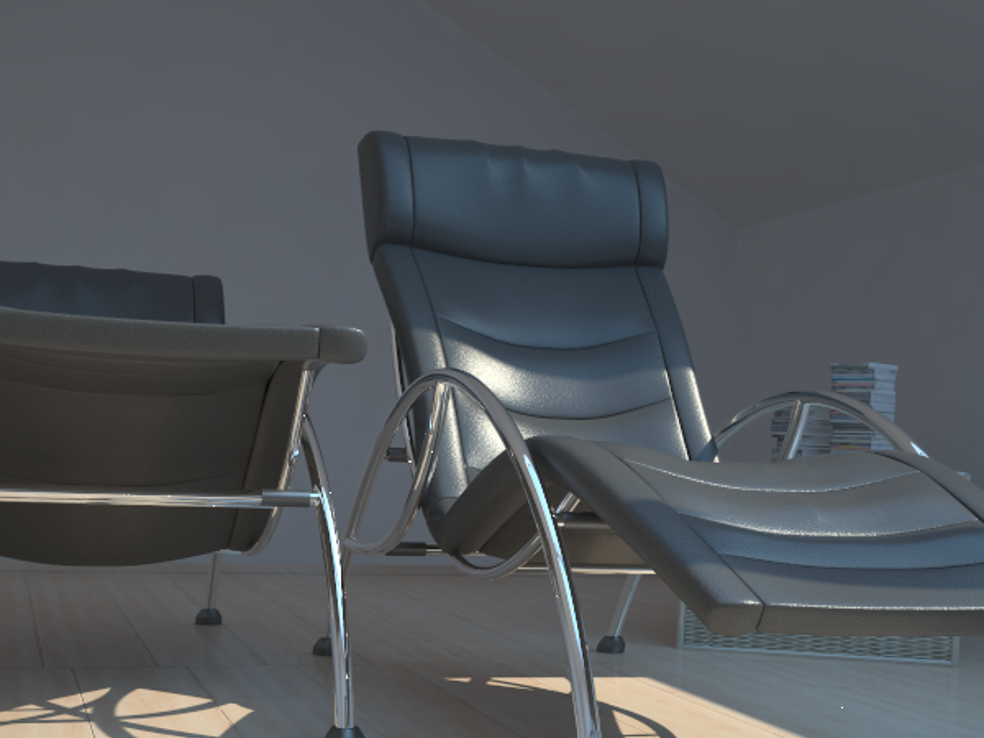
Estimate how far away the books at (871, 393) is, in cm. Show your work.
Edge pixels: (862, 362), (862, 450)
True span ≈ 24.4 cm
Span in pixels = 450 - 362 = 88 px
Focal length ≈ 1450 px
Depth = focal length × true span / span in pixels = 1450 × 24.4 / 88 = 402.0 cm
